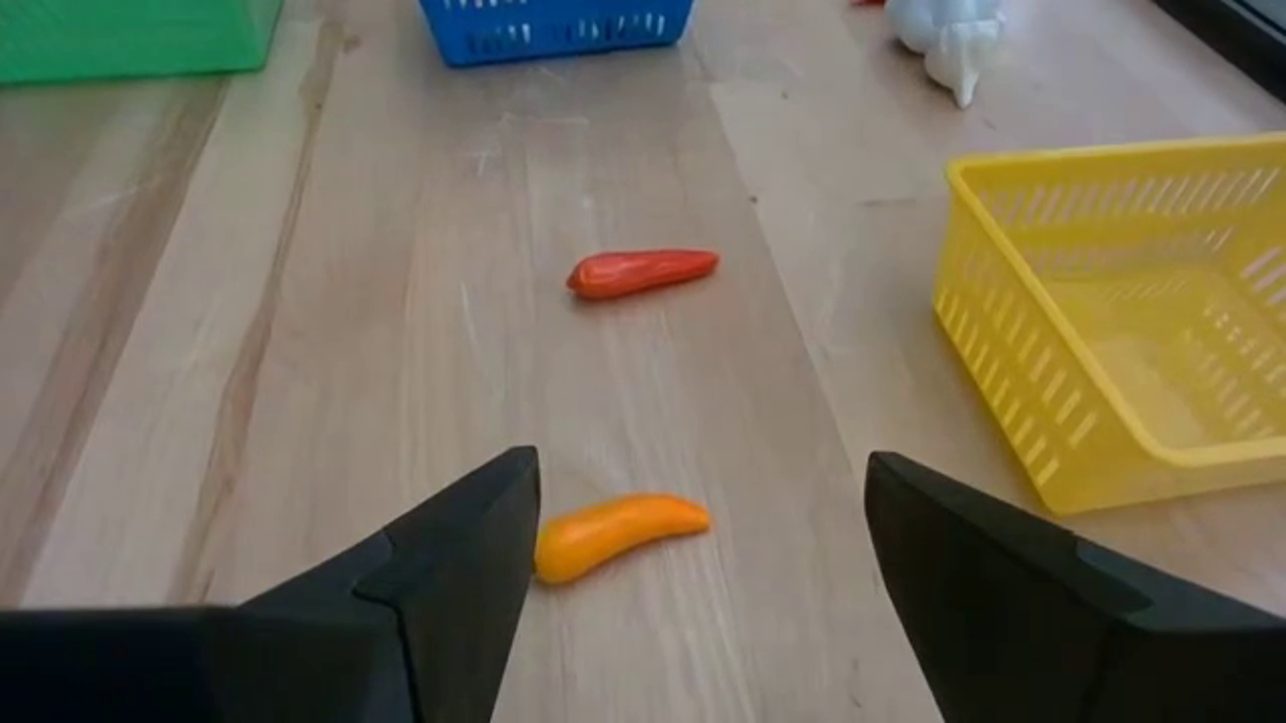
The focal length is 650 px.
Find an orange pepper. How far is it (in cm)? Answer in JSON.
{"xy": [587, 535], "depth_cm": 17.3}
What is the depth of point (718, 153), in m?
0.296
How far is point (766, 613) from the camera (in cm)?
17.4
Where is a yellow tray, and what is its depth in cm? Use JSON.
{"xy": [1110, 294], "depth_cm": 24.6}
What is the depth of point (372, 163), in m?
0.283
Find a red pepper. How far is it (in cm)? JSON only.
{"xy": [613, 274], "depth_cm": 23.5}
